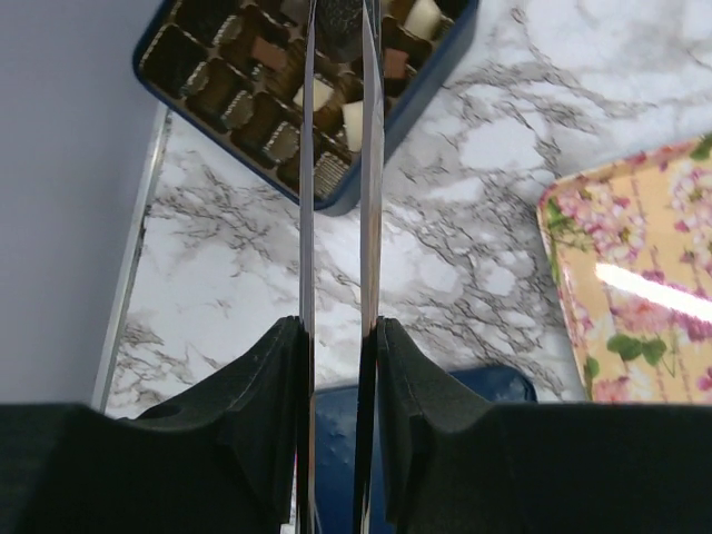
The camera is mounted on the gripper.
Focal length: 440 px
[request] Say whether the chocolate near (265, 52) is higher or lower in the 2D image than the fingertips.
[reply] In the 2D image, the chocolate near (265, 52) appears higher than the fingertips.
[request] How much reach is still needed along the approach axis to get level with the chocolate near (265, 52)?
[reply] 23.6 centimetres along the approach axis.
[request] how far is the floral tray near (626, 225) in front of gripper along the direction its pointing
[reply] Around 13.7 centimetres to go.
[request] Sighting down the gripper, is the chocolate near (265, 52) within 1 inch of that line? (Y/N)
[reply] N
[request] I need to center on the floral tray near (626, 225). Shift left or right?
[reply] Right, judging by the image.
